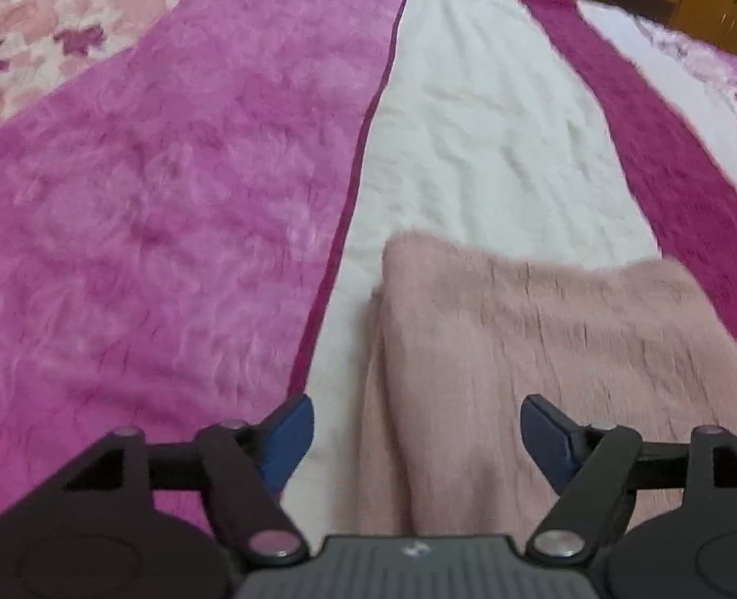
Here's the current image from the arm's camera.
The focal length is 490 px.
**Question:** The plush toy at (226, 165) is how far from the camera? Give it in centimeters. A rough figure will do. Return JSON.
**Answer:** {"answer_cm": null}

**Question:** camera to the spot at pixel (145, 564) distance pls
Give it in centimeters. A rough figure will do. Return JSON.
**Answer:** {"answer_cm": 5}

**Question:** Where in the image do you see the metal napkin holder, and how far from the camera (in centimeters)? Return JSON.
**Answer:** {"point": null, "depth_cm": null}

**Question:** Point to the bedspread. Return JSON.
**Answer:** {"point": [117, 222]}

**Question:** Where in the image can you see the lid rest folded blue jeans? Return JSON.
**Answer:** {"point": null}

